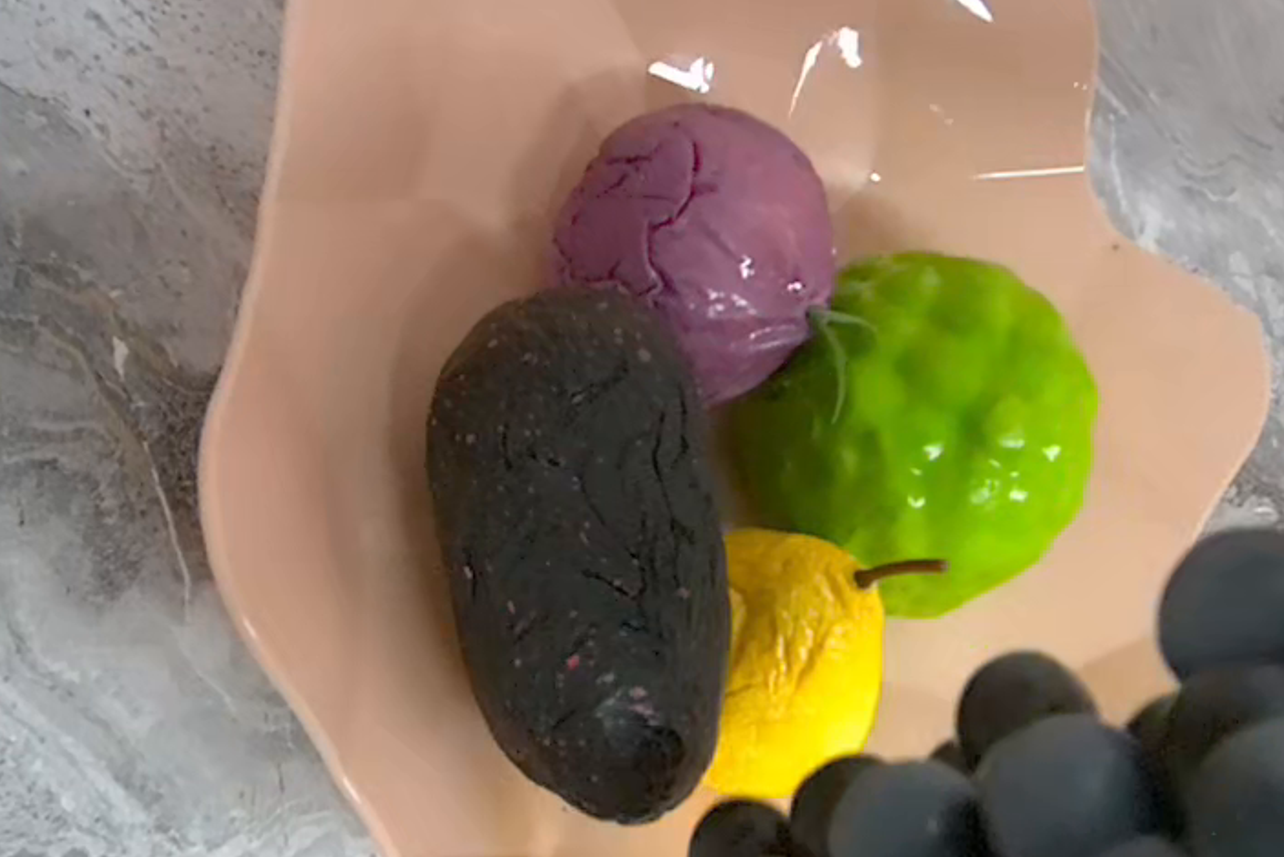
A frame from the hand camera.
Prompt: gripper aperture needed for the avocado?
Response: The width across the avocado works out to 5 centimetres.

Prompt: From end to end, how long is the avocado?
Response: Lengthwise, the avocado comes in at around 9 centimetres.

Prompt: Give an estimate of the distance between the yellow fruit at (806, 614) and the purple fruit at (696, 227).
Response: Between the yellow fruit at (806, 614) and the purple fruit at (696, 227), the distance is 7 centimetres.

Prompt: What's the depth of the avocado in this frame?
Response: Looking through the camera, the avocado is about 21 centimetres away.

